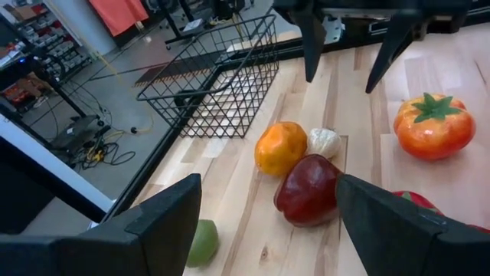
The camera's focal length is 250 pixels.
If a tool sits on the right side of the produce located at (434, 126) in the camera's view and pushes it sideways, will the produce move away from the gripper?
No.
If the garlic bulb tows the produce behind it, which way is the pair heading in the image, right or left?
Left.
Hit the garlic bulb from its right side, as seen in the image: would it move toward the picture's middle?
Yes.
